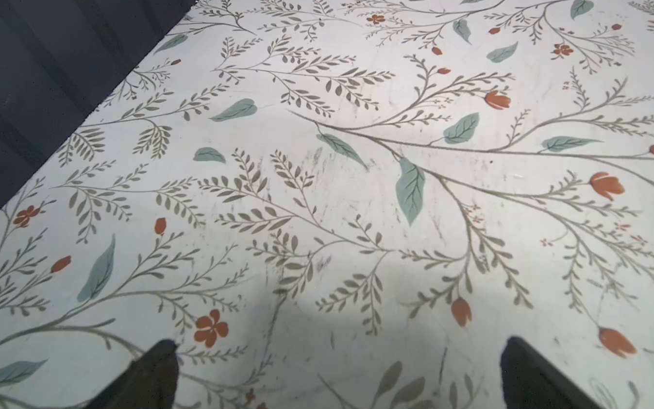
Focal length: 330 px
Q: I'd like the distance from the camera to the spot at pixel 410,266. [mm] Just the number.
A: 153
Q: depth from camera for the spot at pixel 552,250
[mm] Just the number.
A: 149
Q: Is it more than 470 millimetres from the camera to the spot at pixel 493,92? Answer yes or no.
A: No
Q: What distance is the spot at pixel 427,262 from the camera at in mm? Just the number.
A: 153
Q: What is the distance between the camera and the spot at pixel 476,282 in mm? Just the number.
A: 146
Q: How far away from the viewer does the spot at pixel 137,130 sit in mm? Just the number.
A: 225
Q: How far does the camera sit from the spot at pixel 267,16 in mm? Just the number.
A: 289
